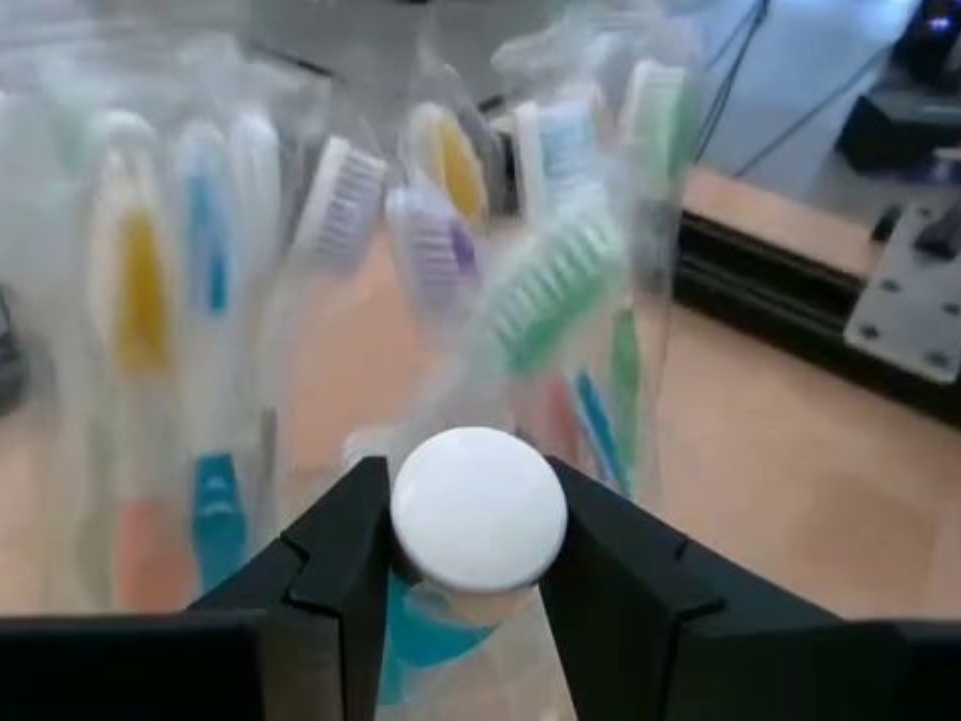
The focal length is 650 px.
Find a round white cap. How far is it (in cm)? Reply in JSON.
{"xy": [477, 503], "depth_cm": 8.7}
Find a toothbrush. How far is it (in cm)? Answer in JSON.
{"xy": [135, 273], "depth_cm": 10.9}
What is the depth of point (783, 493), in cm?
28.1
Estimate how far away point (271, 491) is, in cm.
14.7
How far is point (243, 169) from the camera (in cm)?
10.6
